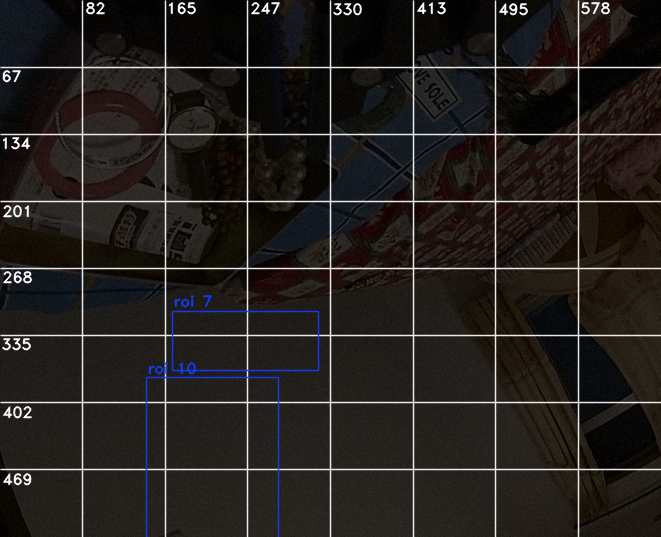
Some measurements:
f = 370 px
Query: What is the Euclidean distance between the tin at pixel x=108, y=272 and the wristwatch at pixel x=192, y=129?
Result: About 10.9 centimeters.
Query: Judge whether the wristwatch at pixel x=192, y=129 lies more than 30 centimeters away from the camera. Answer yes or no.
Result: no
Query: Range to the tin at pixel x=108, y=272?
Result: The depth is 21.3 centimeters.
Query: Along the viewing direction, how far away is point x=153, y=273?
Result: Estimated at 25.2 centimeters.
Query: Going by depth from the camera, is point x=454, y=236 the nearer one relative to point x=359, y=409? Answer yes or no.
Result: yes
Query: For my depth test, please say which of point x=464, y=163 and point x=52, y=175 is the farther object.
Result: Point x=464, y=163 is further.
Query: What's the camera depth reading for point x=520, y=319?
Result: About 200.7 centimeters.
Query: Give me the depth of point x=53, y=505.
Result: Estimated at 66.8 centimeters.
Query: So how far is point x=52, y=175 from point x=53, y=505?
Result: My estimate is 107.7 centimeters.
